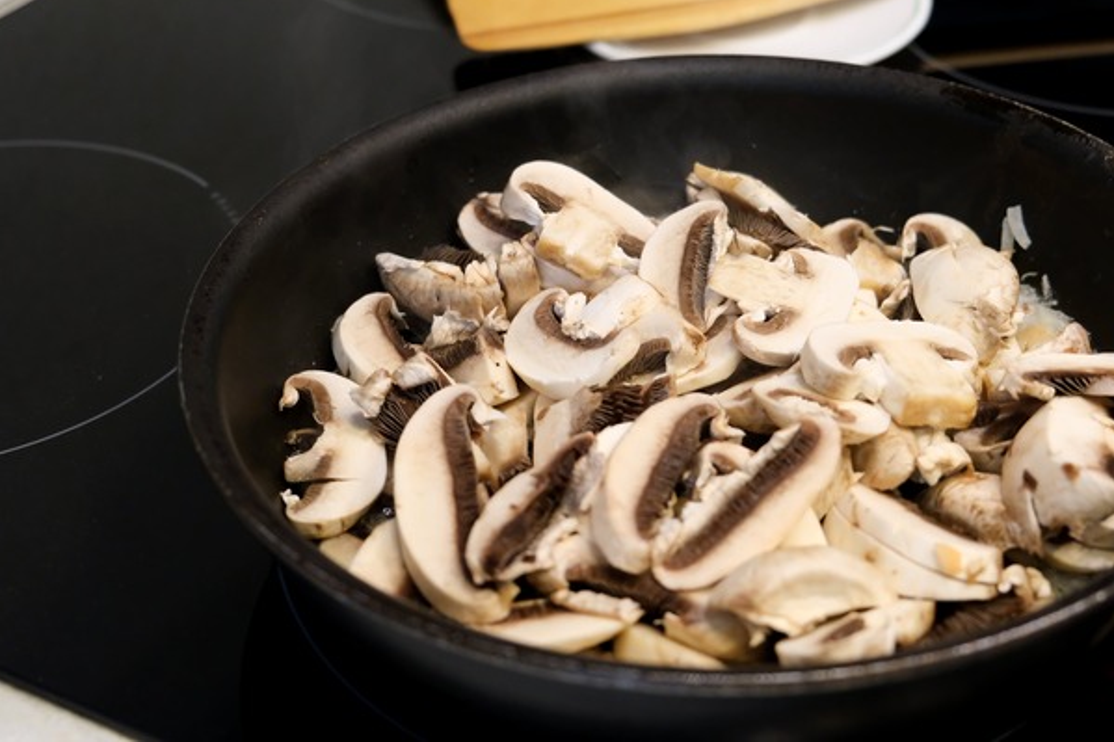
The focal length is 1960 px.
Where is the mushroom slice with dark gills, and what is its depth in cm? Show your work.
Pixel: (443, 506)
Edges: (432, 395), (458, 620)
Apparent size = √((458 − 432)² + (620 − 395)²) = 226 px
Real size ≈ 5.2 cm
Depth = focal length × real size / apparent size = 1960 × 5.2 / 226 = 45.1 cm
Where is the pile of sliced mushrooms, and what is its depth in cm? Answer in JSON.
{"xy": [726, 428], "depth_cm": 46.7}
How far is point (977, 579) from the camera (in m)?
0.438
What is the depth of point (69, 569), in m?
0.507
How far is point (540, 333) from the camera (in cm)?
50.3
